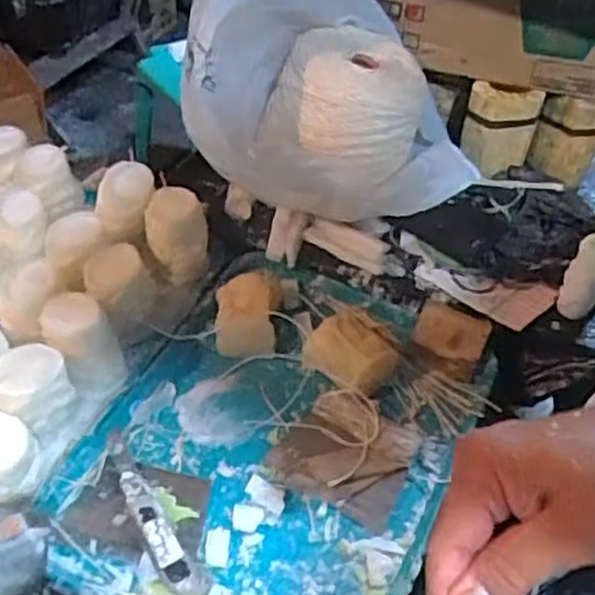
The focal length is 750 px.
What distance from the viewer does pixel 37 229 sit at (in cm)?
83.7

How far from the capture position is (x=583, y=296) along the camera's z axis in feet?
2.700

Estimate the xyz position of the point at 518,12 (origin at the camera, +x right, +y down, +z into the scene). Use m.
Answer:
(0.243, -0.313, 0.815)

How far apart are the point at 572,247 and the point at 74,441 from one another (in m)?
0.594

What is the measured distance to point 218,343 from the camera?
32.99 inches

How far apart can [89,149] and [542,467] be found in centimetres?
197.6

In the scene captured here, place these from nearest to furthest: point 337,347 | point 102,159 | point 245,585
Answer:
1. point 245,585
2. point 337,347
3. point 102,159

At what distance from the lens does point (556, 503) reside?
1.023ft

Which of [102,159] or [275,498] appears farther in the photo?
[102,159]

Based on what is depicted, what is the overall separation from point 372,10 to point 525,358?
1.420 feet

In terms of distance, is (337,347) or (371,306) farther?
(371,306)

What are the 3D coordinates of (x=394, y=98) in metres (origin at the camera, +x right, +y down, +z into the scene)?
(0.105, -0.215, 0.809)

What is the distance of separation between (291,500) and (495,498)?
0.442 meters

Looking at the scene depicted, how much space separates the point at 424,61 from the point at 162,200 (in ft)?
1.175

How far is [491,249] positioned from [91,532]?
527 millimetres

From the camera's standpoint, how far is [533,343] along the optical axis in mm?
831

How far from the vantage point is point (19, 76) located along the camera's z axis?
6.144ft

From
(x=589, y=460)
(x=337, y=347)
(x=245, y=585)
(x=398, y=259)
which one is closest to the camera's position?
(x=589, y=460)

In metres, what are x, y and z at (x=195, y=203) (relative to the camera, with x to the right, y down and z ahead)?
(-0.114, -0.106, 0.860)

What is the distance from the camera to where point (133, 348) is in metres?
0.816

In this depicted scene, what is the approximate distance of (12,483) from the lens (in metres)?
0.688

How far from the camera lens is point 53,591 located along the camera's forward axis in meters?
0.678

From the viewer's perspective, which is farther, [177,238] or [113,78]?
[113,78]
